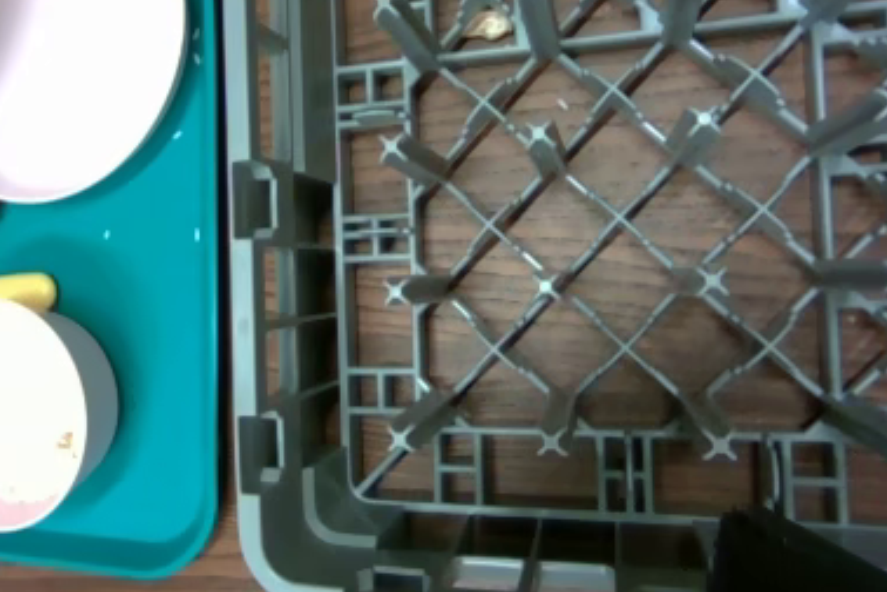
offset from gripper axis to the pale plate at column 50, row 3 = Left by 170 mm; up by 26 mm.
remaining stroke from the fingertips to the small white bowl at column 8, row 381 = 279 mm.
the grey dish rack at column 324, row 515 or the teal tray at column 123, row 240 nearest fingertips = The grey dish rack.
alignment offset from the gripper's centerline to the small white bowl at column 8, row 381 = Left by 188 mm; down by 162 mm.
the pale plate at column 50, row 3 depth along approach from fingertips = 377 mm.
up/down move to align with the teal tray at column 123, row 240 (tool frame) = Down by 91 mm.
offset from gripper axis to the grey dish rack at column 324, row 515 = Left by 11 mm; down by 159 mm.
